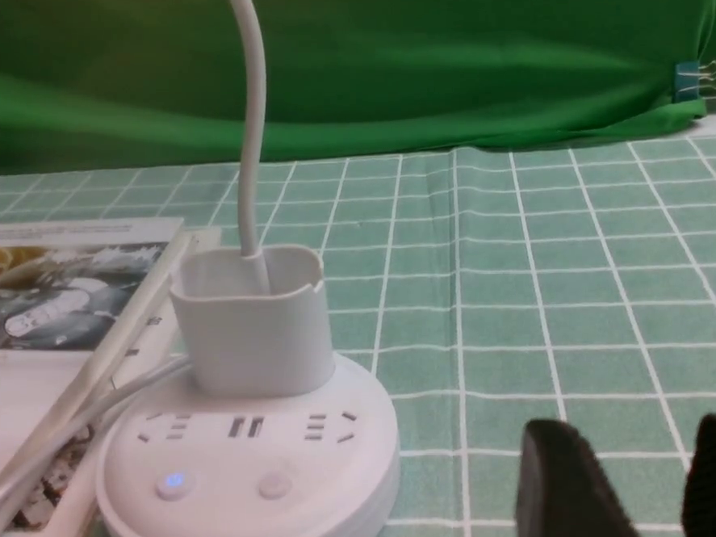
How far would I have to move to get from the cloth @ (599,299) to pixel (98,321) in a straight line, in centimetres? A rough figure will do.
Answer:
My estimate is 29 centimetres.
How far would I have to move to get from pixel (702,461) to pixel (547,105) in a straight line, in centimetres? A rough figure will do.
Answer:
My estimate is 61 centimetres.
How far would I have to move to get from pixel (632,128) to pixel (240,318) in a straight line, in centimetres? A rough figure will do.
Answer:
My estimate is 47 centimetres.
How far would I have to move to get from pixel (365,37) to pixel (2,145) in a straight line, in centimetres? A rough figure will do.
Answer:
My estimate is 35 centimetres.
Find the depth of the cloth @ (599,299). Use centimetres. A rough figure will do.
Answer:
44 centimetres or so.
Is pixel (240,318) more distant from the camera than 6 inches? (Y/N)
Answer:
Y
